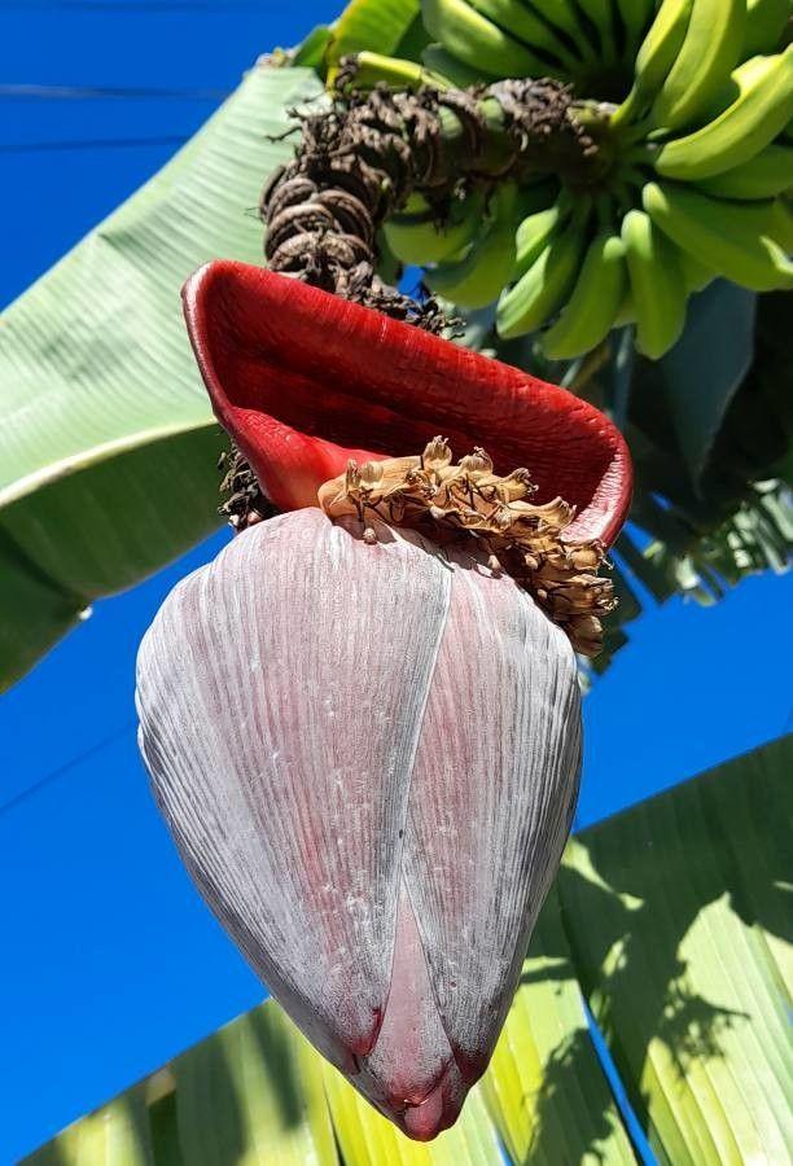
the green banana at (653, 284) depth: 1.4m
